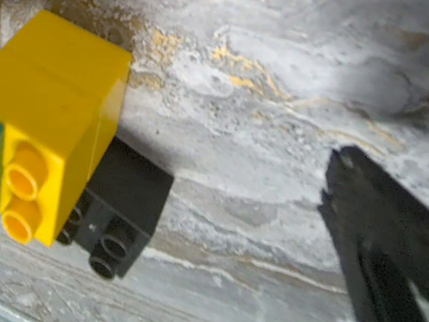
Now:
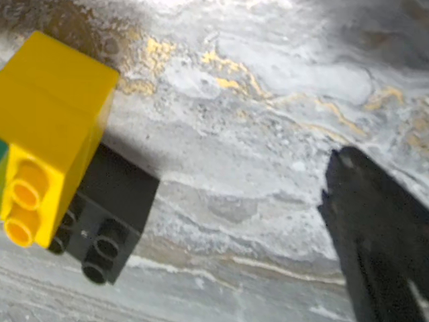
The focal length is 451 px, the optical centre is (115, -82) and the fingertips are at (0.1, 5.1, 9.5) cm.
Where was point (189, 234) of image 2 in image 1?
[204, 232]
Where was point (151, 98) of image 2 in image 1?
[159, 92]
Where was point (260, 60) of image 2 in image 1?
[278, 58]
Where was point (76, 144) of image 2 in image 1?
[80, 128]
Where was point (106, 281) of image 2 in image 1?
[115, 276]
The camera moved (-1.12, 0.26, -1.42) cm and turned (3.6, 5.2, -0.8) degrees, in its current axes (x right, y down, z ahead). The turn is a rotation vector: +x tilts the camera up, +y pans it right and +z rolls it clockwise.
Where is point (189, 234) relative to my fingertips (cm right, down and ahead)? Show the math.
Match in image 1: (204, 232)
Lens distortion: small
Corrected for the turn = (204, 232) rotated by (-3.6, -5.2, 0.8) degrees = (161, 272)
Disparity in y = 272 - 234 = 38 px
Pixels from centre = 272 - (-82) = 354 px
Depth = (focal length × move down - pixels from centre × move ahead) / disparity = (451 × 0.26 - 354 × (-1.42)) / 38 = (117.26 - (-502.68)) / 38 = 619.94 / 38 = 16.3 cm
Right of the camera ≈ 2.7 cm
Down from the camera ≈ 10.7 cm
From the fingertips = (right, down, depth) - fingertips = (2.7, 10.7, 16.3) - (0.1, 5.1, 9.5) = (2.6, 5.6, 6.8) cm
Is that point where the fingertips would close? no
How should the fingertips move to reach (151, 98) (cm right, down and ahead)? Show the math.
Match in image 1: (159, 92)
Lens distortion: small
Corrected for the turn = (159, 92) rotated by (-3.6, -5.2, 0.8) degrees = (116, 125)
Disparity in x = 116 - 151 = -35 px
Pixels from centre = 116 - 115 = 1 px
Depth = (focal length × move right - pixels from centre × move ahead) / disparity = (451 × (-1.12) - 1 × (-1.42)) / (-35) = (-505.12 - (-1.42)) / (-35) = -503.7 / (-35) = 14.4 cm
Right of the camera ≈ 1.2 cm
Down from the camera ≈ 5.4 cm
From the fingertips = (right, down, depth) - fingertips = (1.2, 5.4, 14.4) - (0.1, 5.1, 9.5) = (1.1, 0.3, 4.9) cm
Is that point where the fingertips would close? no
